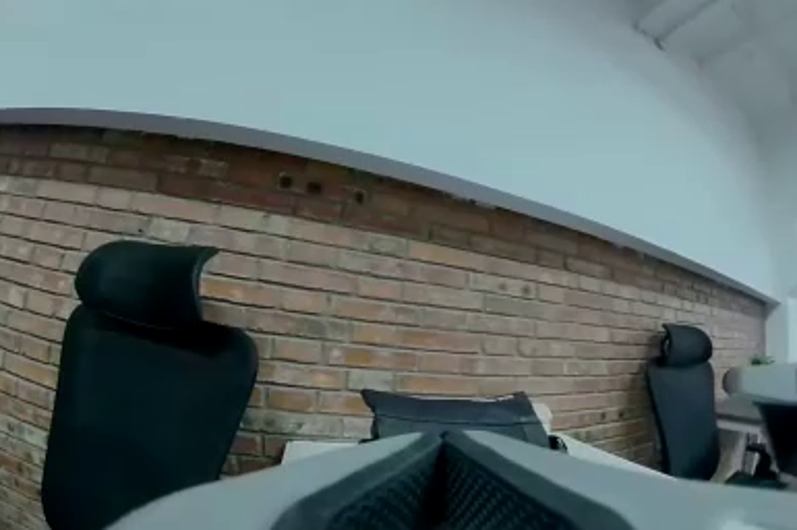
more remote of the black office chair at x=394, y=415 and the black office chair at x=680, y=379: The black office chair at x=680, y=379.
